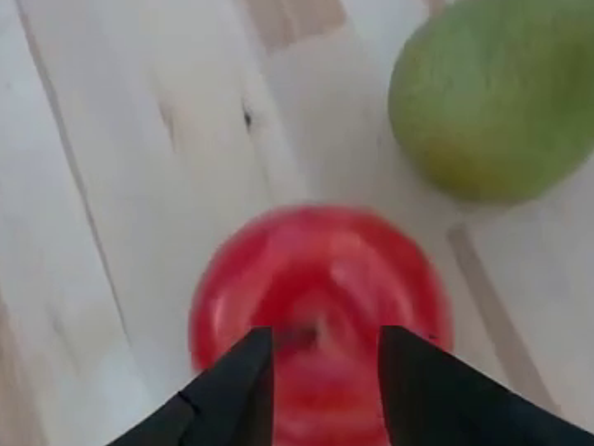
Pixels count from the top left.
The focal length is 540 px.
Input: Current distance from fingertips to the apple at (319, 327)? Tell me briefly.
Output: Approximately 37 millimeters.
